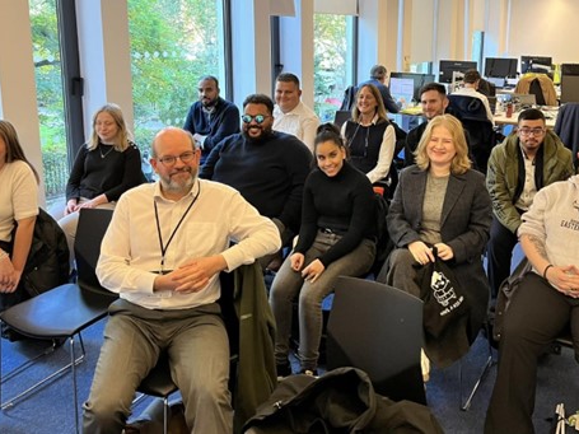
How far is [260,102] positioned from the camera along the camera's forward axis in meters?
3.47

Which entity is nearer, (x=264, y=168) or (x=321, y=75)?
(x=264, y=168)

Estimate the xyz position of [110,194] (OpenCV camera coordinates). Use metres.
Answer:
(-1.05, -0.13, 3.86)

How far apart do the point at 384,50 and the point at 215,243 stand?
22.1 ft

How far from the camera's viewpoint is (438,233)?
9.54 feet

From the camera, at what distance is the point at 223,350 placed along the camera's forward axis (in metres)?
2.20

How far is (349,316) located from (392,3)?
7174mm

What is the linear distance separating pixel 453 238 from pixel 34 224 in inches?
80.0

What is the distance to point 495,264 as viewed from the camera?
3.57 m

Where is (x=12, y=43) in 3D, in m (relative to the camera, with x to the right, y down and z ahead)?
(-1.62, -1.01, 3.88)

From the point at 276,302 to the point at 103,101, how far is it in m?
2.25

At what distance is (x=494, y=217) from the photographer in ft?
11.5

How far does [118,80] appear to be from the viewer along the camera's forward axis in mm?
4518

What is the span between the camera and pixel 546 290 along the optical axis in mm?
2498

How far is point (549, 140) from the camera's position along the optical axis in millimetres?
3374

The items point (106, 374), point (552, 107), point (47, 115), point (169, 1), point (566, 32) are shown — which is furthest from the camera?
point (566, 32)

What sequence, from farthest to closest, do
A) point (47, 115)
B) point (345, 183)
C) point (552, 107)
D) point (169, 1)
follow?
1. point (552, 107)
2. point (169, 1)
3. point (47, 115)
4. point (345, 183)

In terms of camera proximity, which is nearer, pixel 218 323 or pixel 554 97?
pixel 218 323

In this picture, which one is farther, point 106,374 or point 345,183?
point 345,183

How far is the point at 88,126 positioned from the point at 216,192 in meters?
2.53

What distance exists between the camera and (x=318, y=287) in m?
2.88

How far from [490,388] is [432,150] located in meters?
1.09

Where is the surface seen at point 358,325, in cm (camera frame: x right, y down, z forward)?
(23, 36, 216)
